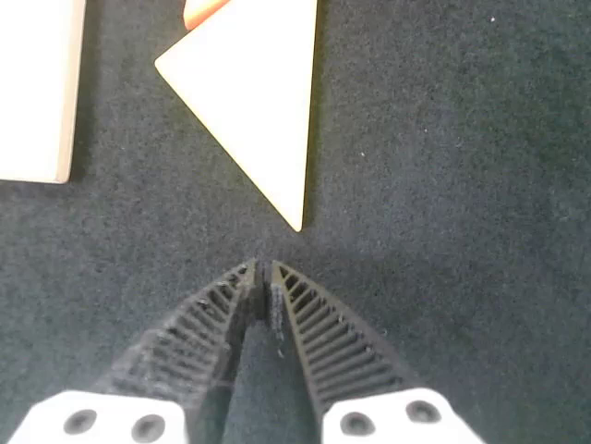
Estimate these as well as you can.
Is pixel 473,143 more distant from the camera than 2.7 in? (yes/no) yes
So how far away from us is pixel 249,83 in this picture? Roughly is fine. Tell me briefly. It's about 5 in away.
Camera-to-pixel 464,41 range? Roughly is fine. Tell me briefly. The depth is 6 in.
